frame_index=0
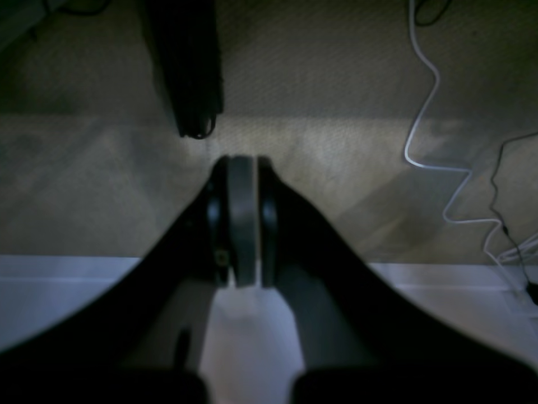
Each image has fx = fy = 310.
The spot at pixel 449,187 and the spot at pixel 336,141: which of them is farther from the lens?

The spot at pixel 449,187.

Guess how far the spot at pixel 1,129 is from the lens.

About 71.3cm.

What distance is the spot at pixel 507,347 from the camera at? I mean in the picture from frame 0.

About 113.2cm.

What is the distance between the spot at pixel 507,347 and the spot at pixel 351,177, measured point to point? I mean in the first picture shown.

About 87.7cm.

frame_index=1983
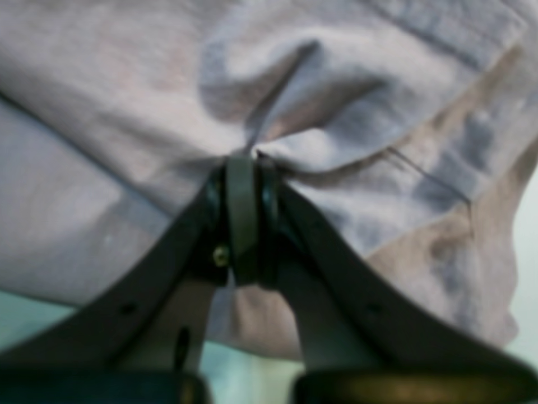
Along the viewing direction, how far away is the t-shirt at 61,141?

About 11.3cm.

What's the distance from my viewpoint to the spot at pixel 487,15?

About 12.0cm.

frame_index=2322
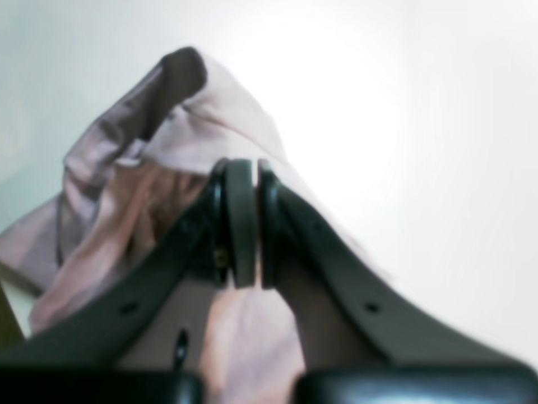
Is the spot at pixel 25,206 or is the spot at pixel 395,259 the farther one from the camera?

The spot at pixel 395,259.

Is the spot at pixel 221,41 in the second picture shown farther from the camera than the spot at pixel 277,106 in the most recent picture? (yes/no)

No.

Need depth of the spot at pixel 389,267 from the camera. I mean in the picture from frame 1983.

About 12.3cm.

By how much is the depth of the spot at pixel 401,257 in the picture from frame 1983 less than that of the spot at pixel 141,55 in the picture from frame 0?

48.6cm.

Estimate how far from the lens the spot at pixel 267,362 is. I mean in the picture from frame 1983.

About 13.1cm.

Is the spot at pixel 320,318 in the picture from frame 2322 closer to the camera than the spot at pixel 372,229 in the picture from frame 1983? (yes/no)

Yes.

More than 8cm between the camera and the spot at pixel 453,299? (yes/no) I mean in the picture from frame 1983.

Yes.

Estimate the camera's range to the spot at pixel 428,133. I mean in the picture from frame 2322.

About 27.6cm.

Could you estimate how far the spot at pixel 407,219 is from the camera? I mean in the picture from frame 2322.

About 26.2cm.

